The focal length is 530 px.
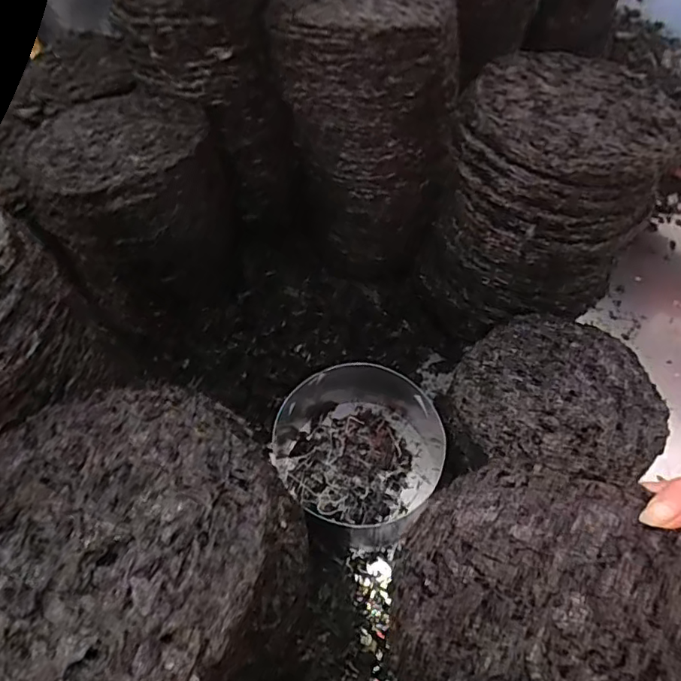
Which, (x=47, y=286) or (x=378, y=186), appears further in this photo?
(x=378, y=186)

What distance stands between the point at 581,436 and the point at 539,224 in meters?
0.207

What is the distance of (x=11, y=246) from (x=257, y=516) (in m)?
0.259

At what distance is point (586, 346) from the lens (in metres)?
0.569

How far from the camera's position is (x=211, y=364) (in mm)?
709

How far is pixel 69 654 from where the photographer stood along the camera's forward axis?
0.924 feet

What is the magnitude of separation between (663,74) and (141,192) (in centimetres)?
119.7

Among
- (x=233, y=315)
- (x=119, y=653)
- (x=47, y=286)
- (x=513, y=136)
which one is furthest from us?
(x=233, y=315)

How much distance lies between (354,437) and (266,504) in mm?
319

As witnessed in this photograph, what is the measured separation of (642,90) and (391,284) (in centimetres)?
37.7

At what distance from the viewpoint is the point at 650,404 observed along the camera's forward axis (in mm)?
536

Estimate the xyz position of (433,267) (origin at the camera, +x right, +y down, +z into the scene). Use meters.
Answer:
(0.118, -0.093, 0.679)

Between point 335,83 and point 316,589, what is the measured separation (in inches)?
19.84

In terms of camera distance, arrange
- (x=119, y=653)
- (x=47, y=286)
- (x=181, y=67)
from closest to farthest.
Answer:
(x=119, y=653) < (x=47, y=286) < (x=181, y=67)

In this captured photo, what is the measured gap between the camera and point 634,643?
295 millimetres

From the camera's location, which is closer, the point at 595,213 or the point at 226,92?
the point at 595,213

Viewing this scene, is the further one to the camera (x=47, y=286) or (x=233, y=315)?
(x=233, y=315)

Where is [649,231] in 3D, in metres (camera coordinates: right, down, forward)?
(0.490, -0.172, 0.846)

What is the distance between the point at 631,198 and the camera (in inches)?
19.14

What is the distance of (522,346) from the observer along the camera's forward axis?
0.574 metres

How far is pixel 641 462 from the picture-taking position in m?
0.501

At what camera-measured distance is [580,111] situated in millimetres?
497

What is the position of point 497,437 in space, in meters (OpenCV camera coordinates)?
(0.153, 0.094, 0.517)
